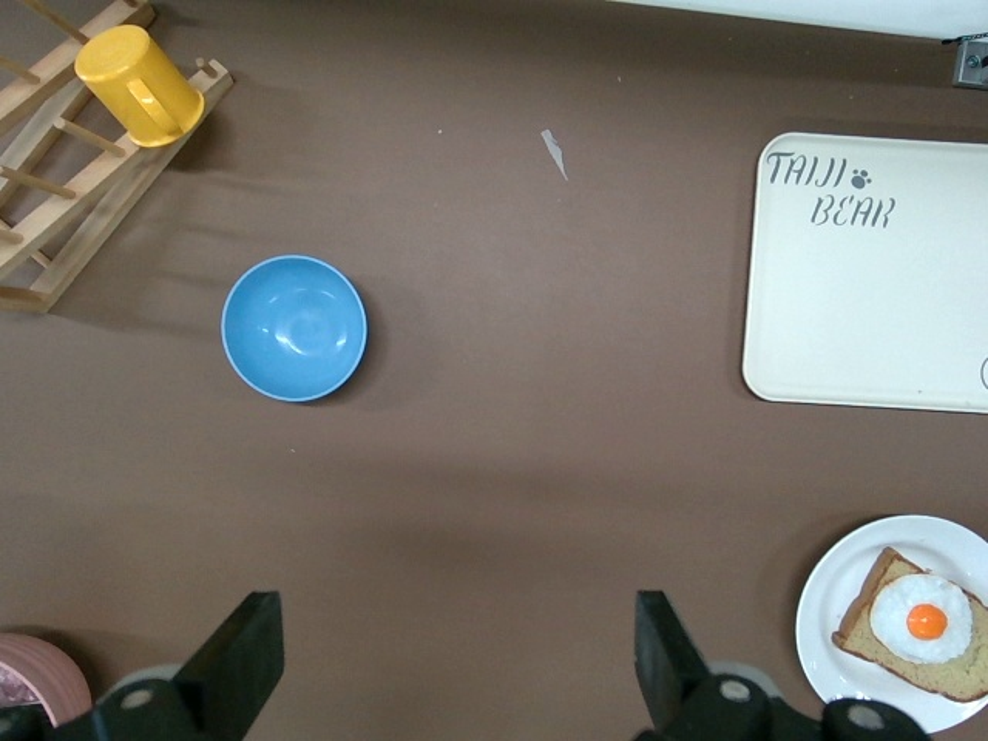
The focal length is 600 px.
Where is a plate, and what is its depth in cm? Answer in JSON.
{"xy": [937, 544], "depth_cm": 58.5}
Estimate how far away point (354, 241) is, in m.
0.596
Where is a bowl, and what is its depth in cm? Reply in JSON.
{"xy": [294, 323], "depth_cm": 58.6}
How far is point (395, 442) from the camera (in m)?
0.606
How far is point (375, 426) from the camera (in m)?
0.605
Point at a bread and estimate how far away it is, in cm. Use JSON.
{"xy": [959, 678], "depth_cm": 54.2}
